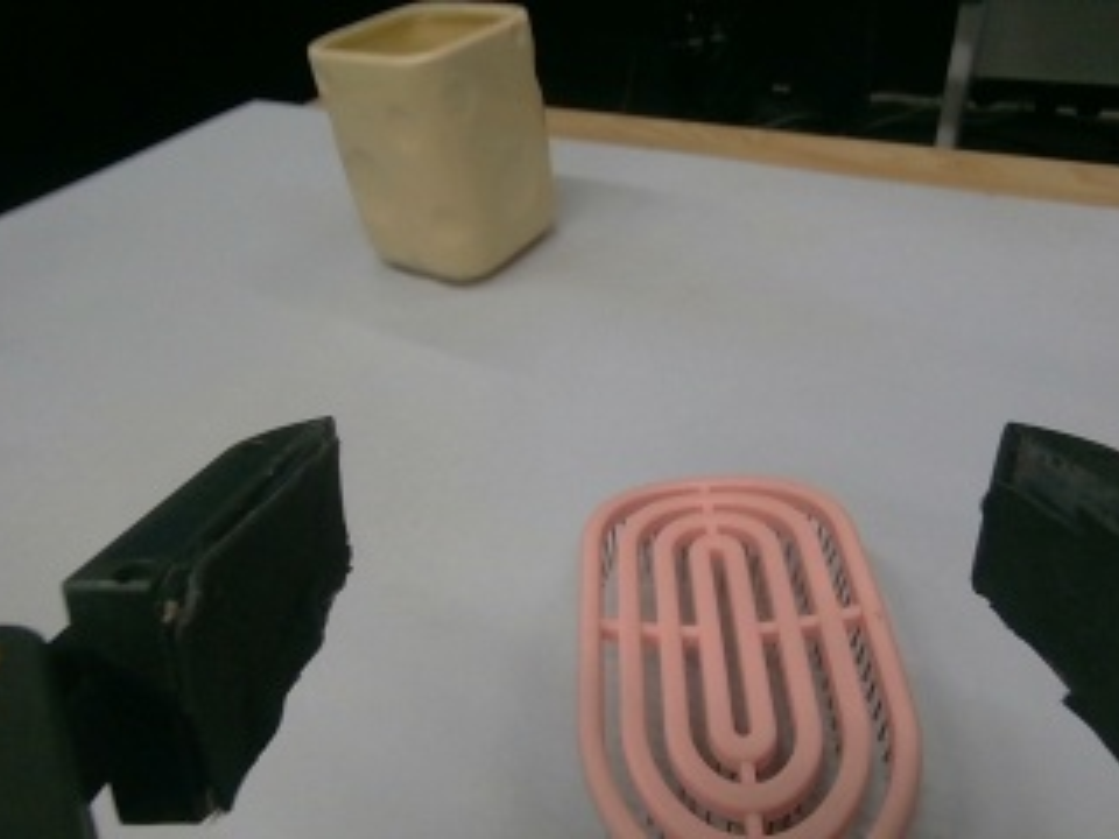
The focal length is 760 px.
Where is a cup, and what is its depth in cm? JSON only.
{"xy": [438, 138], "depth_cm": 32.7}
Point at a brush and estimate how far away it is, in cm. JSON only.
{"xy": [750, 648], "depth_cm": 17.7}
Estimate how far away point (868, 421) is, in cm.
27.4
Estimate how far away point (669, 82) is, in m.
1.68
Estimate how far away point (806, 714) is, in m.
0.16
